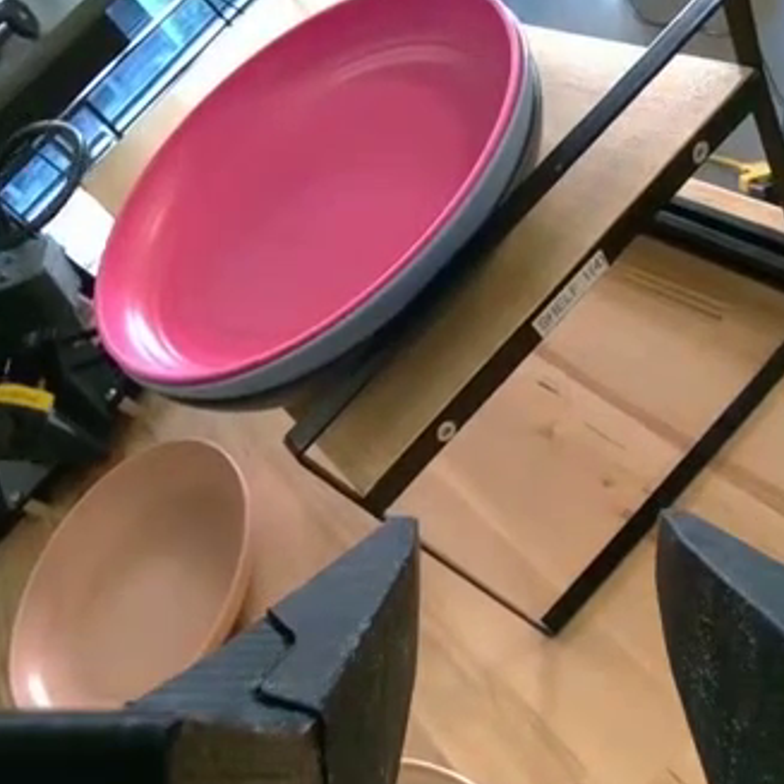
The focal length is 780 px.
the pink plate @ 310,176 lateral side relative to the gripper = left
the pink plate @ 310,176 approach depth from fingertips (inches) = 9.9
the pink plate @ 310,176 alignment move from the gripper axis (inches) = left by 3.1, up by 1.4
